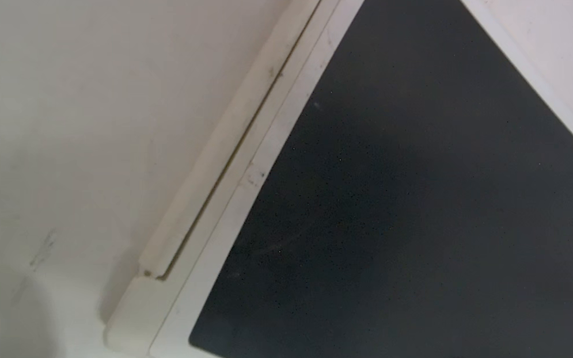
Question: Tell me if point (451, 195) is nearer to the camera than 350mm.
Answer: yep

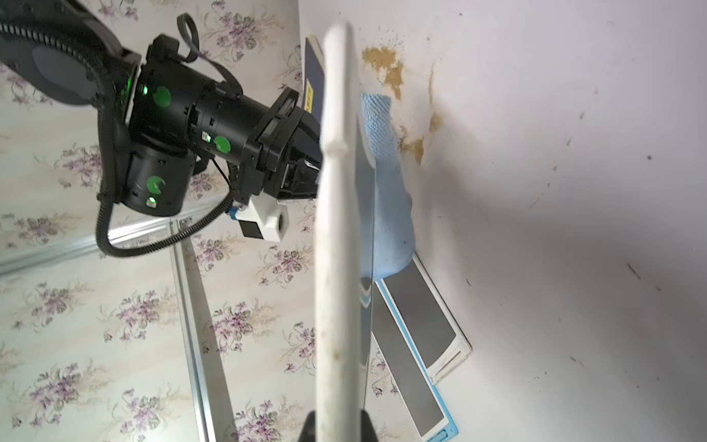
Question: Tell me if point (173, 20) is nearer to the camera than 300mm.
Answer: nope

